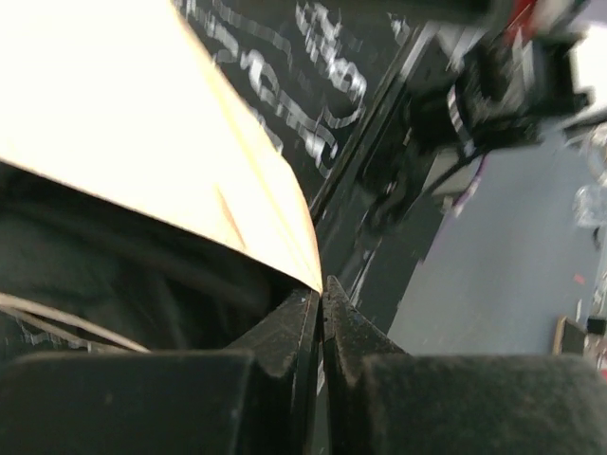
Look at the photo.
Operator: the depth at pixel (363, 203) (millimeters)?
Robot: 366mm
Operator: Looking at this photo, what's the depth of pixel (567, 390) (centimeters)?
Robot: 3cm
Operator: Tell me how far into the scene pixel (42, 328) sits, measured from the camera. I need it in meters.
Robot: 0.23m
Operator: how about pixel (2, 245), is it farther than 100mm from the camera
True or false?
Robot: true
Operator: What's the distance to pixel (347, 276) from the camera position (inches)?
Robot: 14in
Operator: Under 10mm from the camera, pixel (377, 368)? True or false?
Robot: false
